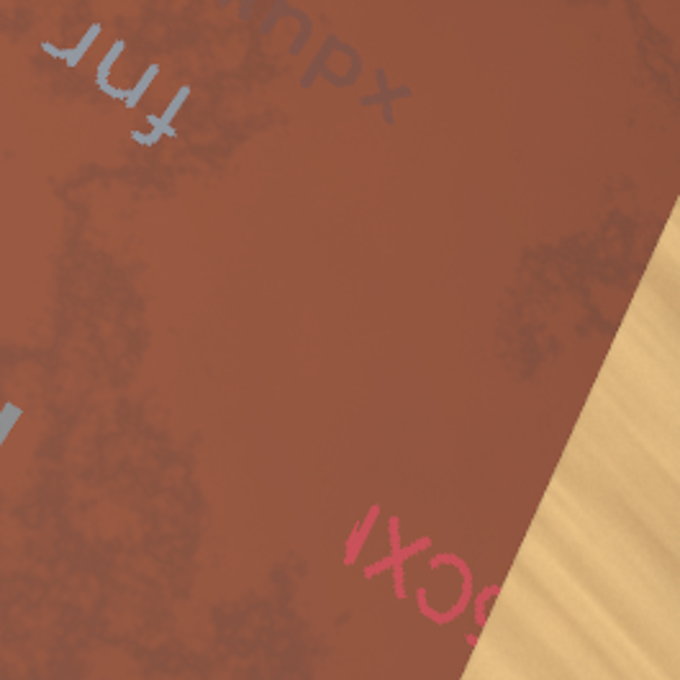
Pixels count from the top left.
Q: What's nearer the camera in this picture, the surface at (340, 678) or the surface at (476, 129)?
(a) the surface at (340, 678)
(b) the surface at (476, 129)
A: (a)
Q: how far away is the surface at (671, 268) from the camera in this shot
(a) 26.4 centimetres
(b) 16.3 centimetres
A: (a)
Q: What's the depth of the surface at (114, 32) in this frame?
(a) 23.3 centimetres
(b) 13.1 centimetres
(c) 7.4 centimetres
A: (a)
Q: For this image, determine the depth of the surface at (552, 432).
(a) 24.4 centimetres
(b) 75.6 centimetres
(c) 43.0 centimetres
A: (a)
